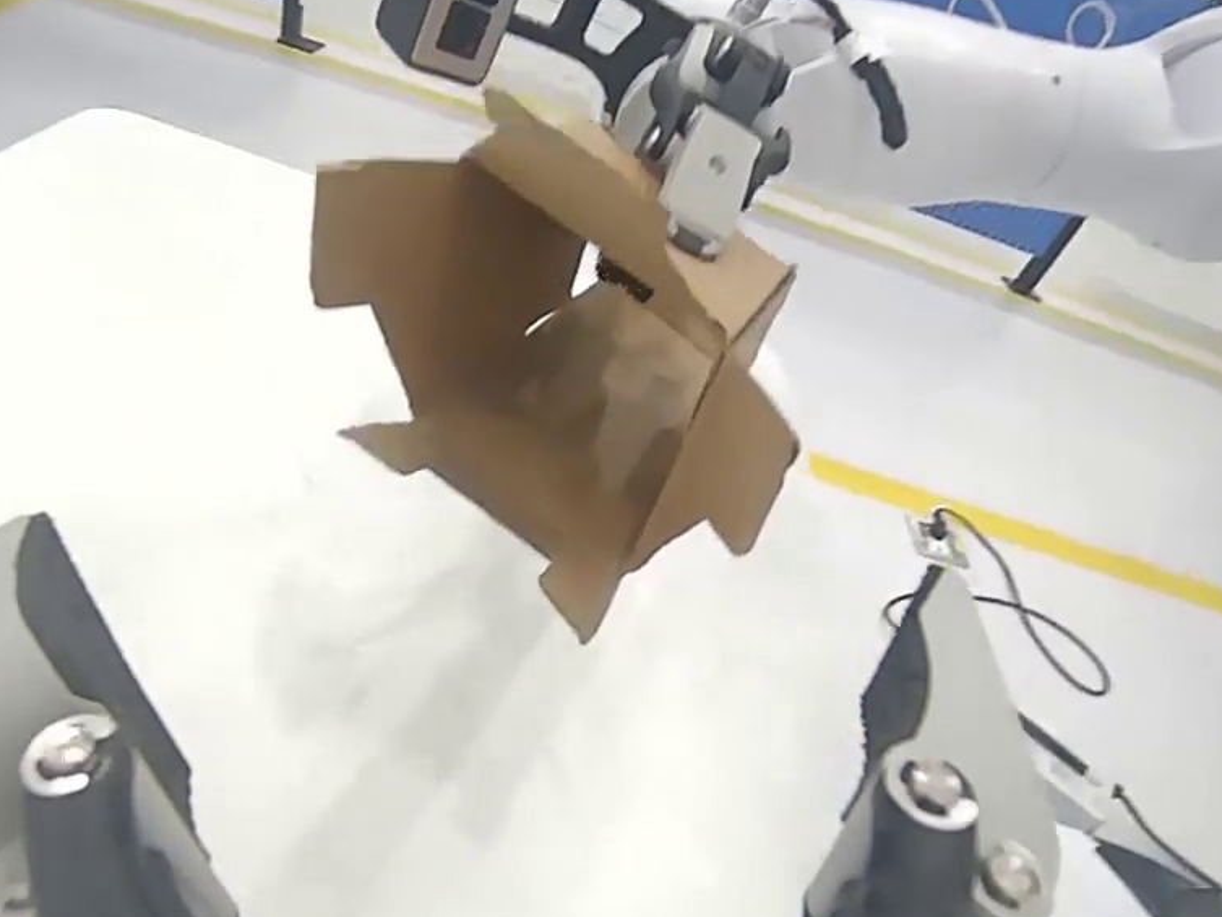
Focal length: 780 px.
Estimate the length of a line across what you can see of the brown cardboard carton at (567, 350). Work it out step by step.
Real size ≈ 12.3 cm
Edge pixels: (354, 164), (763, 521)
Size in pixels = √((763 − 354)² + (521 − 164)²) = 543 px
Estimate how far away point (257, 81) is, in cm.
240.8
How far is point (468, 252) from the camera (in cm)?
21.8
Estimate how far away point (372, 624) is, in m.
0.335
